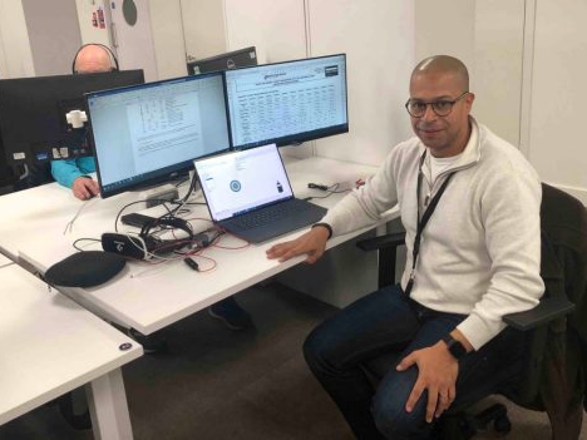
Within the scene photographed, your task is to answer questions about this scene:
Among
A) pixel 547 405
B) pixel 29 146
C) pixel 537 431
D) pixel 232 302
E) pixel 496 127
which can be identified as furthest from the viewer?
pixel 496 127

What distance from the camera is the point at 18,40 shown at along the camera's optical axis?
5.81 m

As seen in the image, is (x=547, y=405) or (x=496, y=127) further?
(x=496, y=127)

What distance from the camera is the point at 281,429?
7.03ft

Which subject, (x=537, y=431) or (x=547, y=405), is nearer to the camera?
(x=547, y=405)

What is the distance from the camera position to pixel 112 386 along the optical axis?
139 centimetres

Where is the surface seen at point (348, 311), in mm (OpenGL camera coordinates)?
(168, -281, -1897)

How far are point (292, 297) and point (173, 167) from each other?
114 cm

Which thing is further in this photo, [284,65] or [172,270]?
[284,65]

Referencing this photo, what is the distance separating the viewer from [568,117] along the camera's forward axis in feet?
12.6

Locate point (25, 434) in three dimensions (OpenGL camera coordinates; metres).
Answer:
(-0.95, -0.76, -2.22)

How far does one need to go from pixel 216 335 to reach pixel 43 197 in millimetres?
946

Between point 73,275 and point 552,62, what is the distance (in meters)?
3.27

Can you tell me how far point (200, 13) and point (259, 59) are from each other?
256cm

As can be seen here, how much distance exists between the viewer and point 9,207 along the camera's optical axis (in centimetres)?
253

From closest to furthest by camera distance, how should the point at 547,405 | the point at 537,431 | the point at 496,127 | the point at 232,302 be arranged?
the point at 547,405 < the point at 537,431 < the point at 232,302 < the point at 496,127

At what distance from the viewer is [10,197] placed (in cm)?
267

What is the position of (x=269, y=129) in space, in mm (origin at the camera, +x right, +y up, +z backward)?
(-94, 348, -2394)

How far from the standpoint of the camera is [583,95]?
12.3 ft

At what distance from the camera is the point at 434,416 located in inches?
59.4

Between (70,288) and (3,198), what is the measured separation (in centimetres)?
120

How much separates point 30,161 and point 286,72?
3.43 ft

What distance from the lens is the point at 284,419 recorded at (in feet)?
7.20
